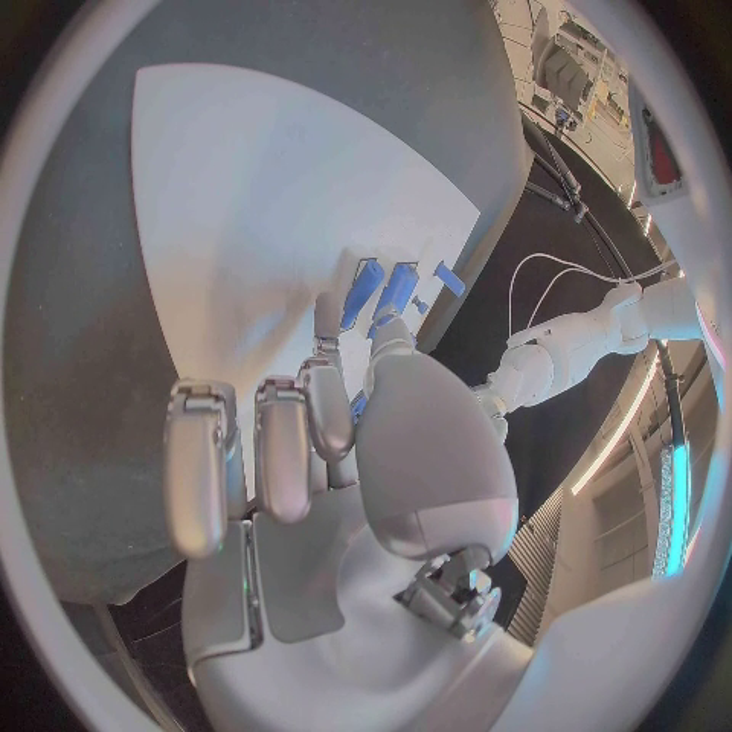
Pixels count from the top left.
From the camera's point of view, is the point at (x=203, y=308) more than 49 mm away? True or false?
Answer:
True
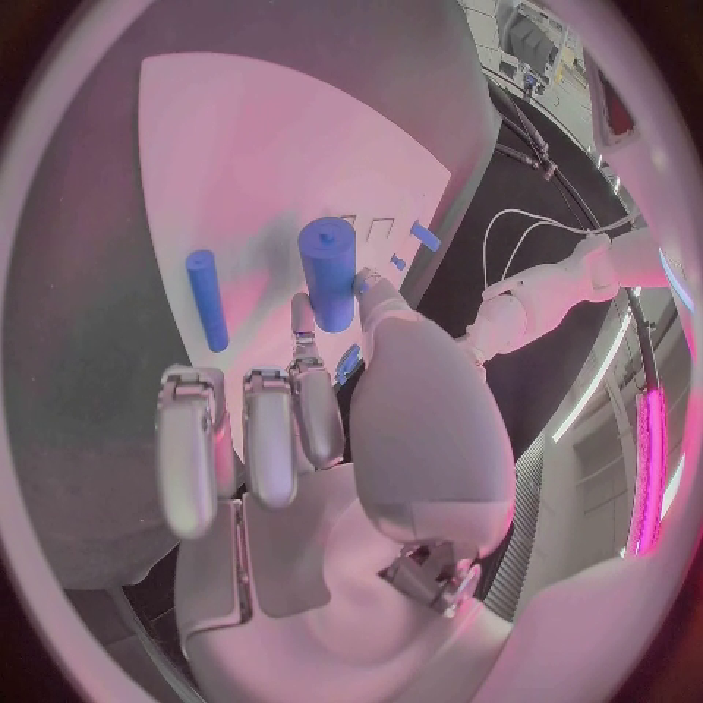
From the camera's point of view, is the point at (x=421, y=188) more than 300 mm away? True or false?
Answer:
False
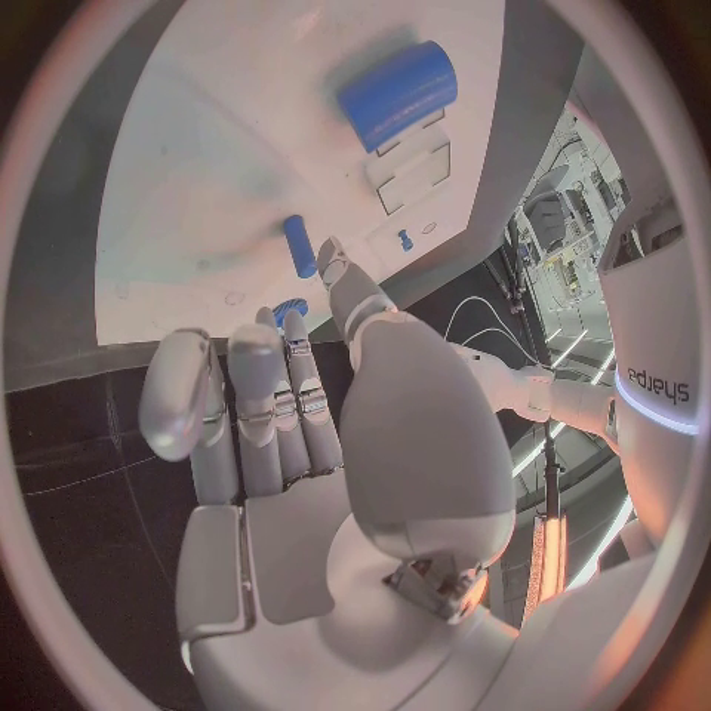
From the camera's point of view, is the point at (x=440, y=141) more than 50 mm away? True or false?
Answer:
True
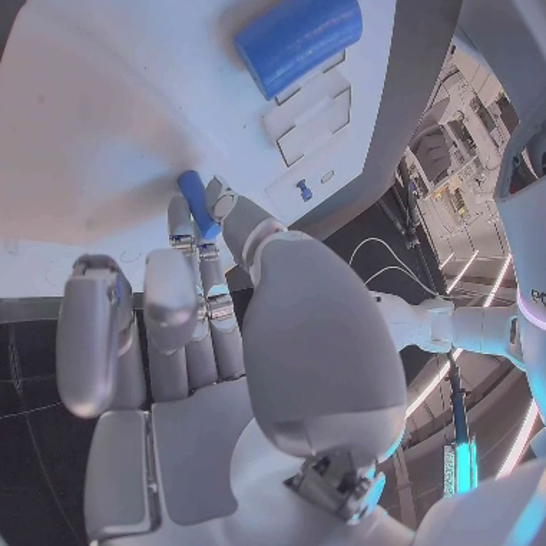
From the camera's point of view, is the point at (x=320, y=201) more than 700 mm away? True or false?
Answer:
False
